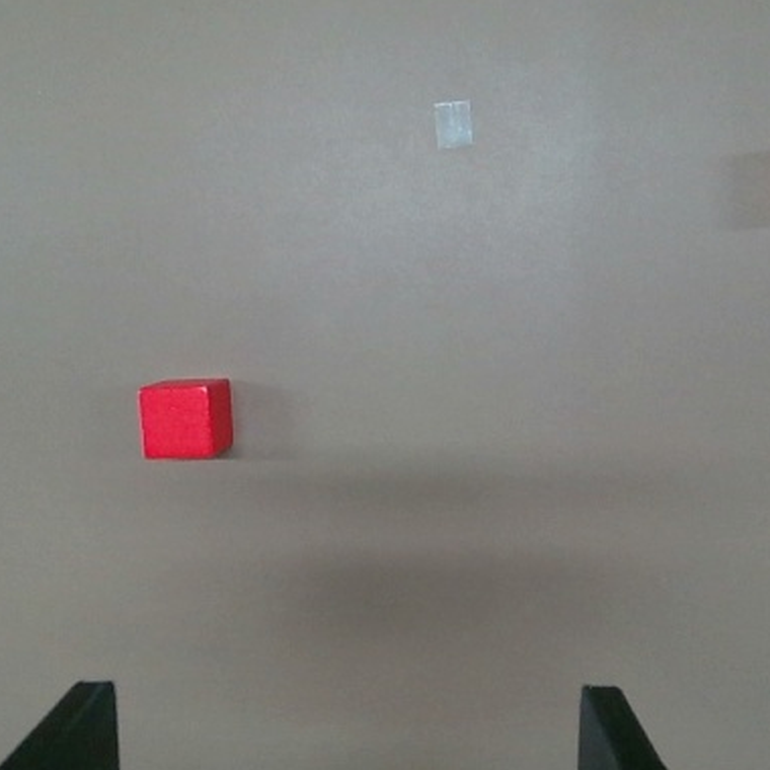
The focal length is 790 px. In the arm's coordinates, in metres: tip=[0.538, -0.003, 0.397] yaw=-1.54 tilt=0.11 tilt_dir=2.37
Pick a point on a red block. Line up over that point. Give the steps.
Red block: at (185, 416)
Going straight down, the gripper lands at: (431, 400)
Error right in the picture ≈ -0.164 m
Error up in the picture ≈ -0.002 m
Picture right, in the arm's axes = (cos(yaw), sin(yaw)) = (cos(-1.54), sin(-1.54)) = (0.031, -1.000)
Picture up, in the arm's axes = (-sin(yaw), cos(yaw)) = (1.000, 0.031)
Move = error right · picture right + error up · picture up = -0.164 · (0.031, -1.000) + (-0.002) · (1.000, 0.031) = (-0.007, 0.164) m
Target = tip + move = (0.538, -0.003) + (-0.007, 0.164) = (0.531, 0.161) m
Distance to move = √((-0.007)² + 0.164²) = 0.164 m
Lined up before the move (within 0.02 m)? 0.164 ≥ 0.02, so no
